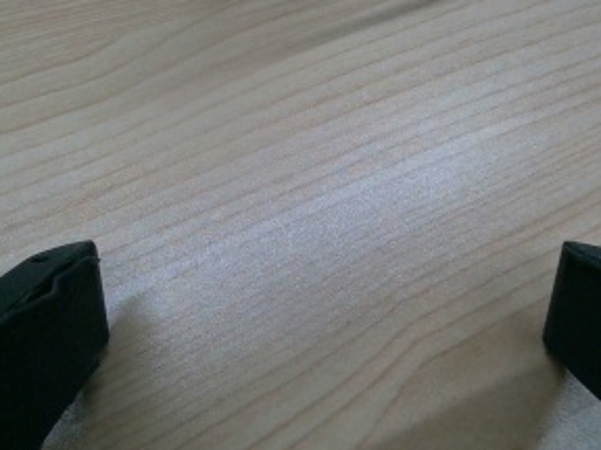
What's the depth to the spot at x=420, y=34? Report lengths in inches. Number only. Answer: 5.6
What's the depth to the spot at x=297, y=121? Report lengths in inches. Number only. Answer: 4.9
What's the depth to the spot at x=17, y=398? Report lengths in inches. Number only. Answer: 2.4
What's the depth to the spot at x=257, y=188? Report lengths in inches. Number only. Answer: 4.5
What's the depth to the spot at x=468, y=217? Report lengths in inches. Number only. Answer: 4.4
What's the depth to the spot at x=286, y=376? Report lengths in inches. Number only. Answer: 3.7
